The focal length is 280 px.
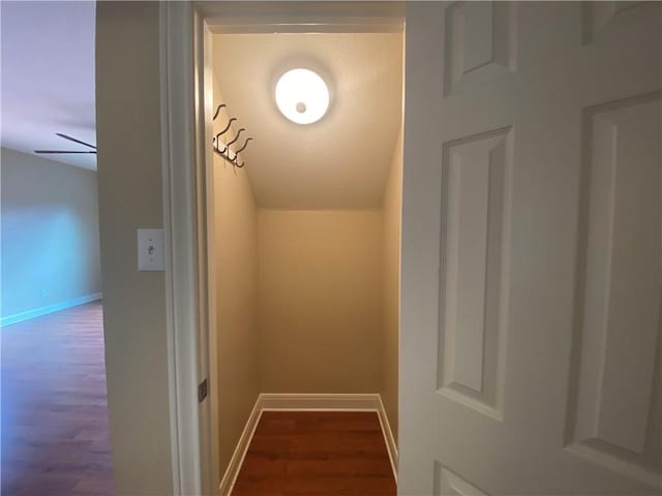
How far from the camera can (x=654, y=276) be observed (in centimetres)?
43

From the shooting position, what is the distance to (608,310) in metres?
0.46

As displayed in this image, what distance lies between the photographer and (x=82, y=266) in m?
4.91

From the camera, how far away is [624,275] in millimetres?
452

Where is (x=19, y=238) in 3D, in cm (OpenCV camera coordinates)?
(-435, -14, 390)

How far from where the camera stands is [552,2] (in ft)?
1.59

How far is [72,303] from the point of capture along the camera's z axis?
4.75m

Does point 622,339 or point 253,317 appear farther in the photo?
point 253,317

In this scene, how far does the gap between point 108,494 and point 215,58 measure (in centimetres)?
218

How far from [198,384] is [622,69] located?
43.0 inches

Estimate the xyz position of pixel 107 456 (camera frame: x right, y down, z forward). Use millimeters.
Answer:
(-1310, 1219, 1637)

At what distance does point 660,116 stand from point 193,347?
103 cm

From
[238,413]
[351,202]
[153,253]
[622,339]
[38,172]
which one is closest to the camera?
[622,339]

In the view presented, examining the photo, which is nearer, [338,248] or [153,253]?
[153,253]

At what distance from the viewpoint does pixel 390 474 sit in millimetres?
1547

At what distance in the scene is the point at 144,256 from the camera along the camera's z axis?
74 centimetres

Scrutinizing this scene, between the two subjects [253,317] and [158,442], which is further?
[253,317]

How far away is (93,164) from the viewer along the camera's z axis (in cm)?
467

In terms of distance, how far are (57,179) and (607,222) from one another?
20.7 feet

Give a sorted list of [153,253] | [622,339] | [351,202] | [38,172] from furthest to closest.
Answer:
[38,172]
[351,202]
[153,253]
[622,339]

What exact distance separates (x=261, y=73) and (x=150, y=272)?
1.02 meters

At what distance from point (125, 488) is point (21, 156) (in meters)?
5.27

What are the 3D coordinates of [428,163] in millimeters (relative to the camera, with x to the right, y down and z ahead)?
(222, -191, 635)
